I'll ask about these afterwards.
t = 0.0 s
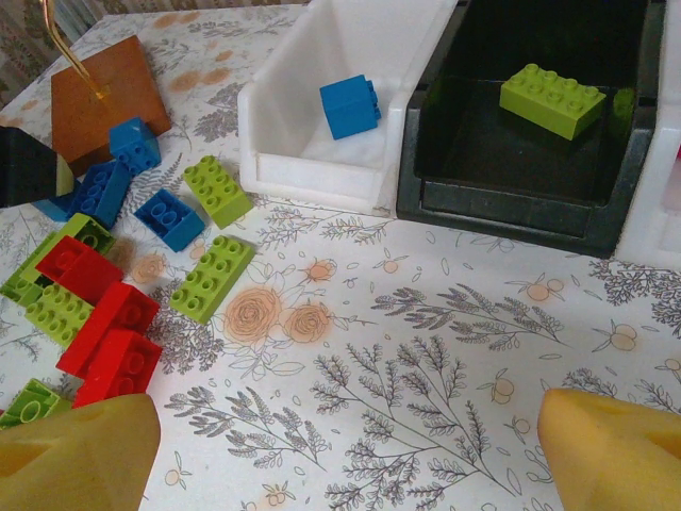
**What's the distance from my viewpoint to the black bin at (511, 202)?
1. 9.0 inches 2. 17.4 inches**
1

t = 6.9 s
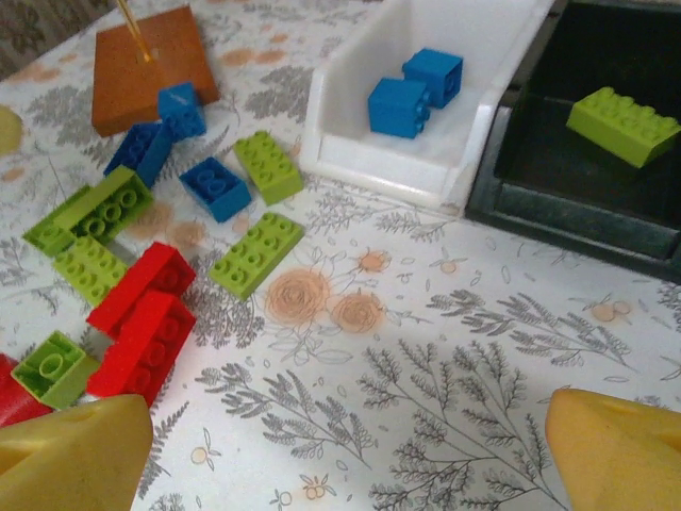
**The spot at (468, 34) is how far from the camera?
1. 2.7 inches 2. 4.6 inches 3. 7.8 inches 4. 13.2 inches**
4

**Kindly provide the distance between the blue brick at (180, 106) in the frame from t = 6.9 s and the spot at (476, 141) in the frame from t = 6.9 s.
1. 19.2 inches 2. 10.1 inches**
2

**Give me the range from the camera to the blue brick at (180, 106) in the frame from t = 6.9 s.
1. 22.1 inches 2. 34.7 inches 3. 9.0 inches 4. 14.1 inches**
4

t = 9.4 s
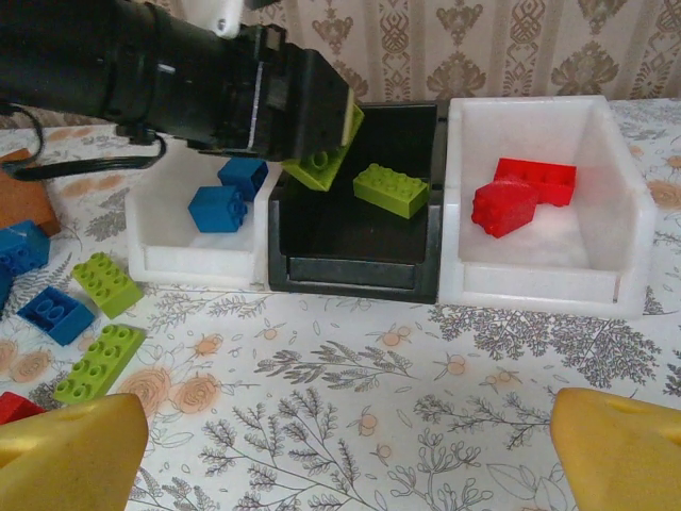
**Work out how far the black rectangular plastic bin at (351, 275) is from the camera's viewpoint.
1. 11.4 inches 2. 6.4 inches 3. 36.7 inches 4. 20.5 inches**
1

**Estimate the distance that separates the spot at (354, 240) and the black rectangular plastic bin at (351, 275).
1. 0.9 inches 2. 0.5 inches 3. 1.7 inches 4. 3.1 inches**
4

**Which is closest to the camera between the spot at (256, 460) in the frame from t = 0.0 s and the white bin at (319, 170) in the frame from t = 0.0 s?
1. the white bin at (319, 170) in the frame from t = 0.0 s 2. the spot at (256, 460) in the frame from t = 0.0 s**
2

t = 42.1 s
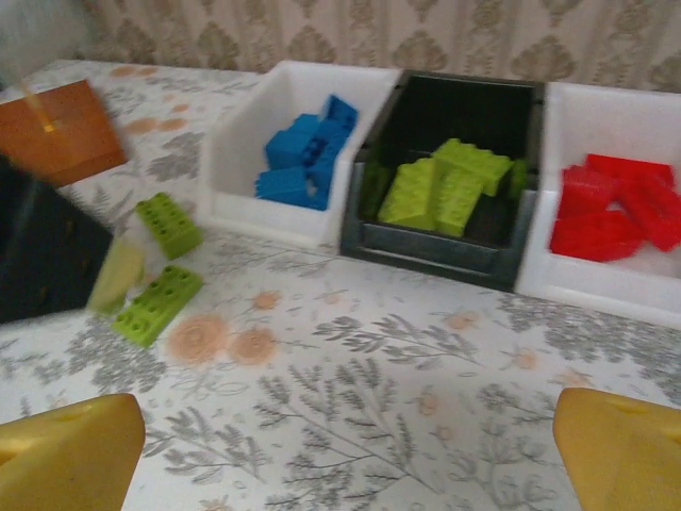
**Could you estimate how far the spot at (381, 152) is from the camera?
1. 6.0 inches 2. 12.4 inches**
2

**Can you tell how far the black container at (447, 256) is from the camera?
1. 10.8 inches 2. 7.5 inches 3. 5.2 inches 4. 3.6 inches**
1

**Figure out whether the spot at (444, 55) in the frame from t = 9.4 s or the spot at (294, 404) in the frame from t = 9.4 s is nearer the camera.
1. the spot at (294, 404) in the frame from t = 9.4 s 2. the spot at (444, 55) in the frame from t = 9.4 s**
1

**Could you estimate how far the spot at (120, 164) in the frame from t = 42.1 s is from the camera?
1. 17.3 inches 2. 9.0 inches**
1

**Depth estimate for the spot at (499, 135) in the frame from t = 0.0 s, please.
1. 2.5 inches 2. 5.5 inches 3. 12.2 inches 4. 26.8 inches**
3

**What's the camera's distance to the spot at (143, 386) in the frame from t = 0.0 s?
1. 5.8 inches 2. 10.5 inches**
2

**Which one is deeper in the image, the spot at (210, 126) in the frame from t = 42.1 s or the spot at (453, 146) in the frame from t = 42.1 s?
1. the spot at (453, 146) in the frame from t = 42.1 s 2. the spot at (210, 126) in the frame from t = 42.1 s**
2

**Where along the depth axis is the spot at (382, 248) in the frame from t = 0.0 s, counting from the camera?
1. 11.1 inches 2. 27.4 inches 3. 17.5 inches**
1

